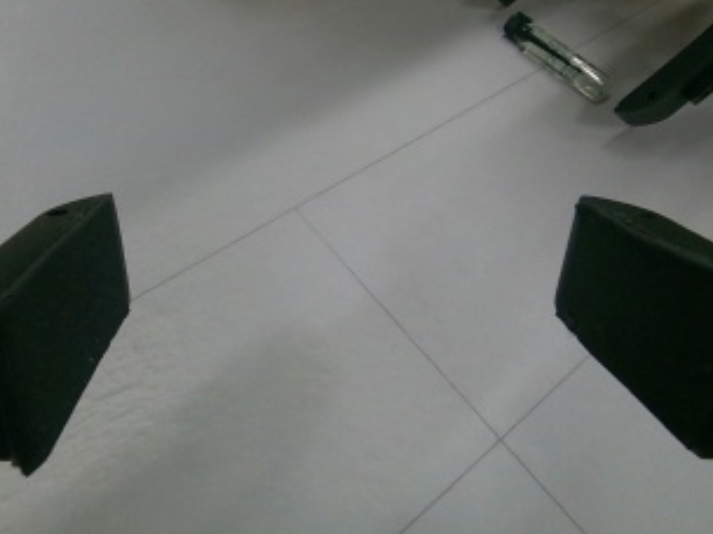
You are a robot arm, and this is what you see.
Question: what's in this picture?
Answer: it's a view between two dark gripper jaws of a whitish, lined surface with a small clear capped tube lying on it.

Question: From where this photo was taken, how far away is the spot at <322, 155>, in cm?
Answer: 18.1

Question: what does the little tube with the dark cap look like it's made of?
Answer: clear glass or plastic

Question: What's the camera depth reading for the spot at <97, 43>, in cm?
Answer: 19.3

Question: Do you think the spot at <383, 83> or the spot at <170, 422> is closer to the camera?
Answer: spot at <170, 422>

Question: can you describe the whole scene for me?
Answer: two dark gripper fingers reach in from the left and right over a pale surface marked with thin straight lines. a small clear tube with a dark cap lies near the top right, next to part of another dark object at the edge. soft shadows fall across the surface.

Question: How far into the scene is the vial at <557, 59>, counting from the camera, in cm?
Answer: 22.2

